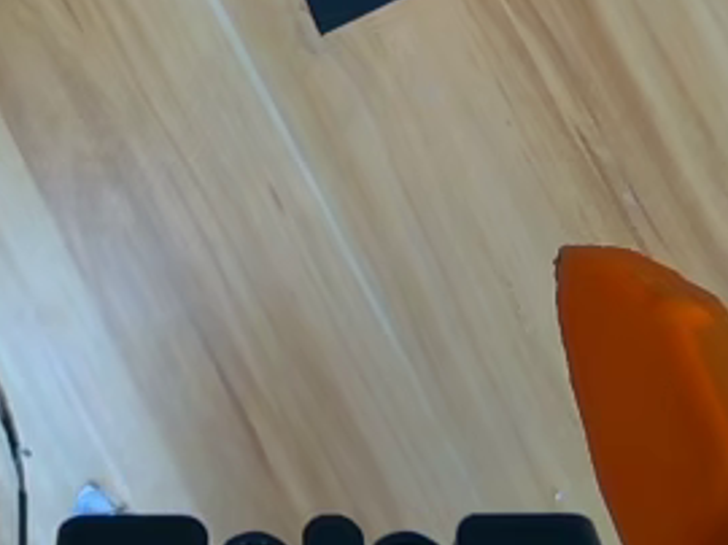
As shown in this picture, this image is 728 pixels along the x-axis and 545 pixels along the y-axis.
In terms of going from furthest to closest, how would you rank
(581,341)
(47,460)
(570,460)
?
1. (570,460)
2. (47,460)
3. (581,341)

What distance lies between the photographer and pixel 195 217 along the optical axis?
0.38 metres

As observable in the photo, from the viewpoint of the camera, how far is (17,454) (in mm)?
369

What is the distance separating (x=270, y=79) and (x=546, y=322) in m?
0.13

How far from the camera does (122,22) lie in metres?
0.38

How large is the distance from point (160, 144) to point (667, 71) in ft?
0.63

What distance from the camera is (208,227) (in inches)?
15.11

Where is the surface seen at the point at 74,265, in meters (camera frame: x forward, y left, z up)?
(0.376, 0.106, 0.002)

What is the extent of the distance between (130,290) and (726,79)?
23.5cm

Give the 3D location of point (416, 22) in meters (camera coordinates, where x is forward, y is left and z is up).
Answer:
(0.399, -0.019, 0.094)

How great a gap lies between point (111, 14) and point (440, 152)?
0.435 ft

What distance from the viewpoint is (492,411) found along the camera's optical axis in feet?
1.29

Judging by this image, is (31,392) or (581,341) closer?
(581,341)

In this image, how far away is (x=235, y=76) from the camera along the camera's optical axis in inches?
15.29

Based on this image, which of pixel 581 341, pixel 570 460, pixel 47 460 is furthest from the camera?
pixel 570 460

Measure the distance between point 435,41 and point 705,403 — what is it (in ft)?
1.00

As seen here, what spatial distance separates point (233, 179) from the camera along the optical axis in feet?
1.27

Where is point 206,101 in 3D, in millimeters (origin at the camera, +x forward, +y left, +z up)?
(386, 59, 64)

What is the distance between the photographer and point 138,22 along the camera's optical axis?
0.38 meters

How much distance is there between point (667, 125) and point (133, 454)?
231 millimetres

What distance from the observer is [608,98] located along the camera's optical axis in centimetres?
40.7

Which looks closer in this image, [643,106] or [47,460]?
[47,460]

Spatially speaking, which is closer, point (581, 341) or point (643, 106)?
point (581, 341)
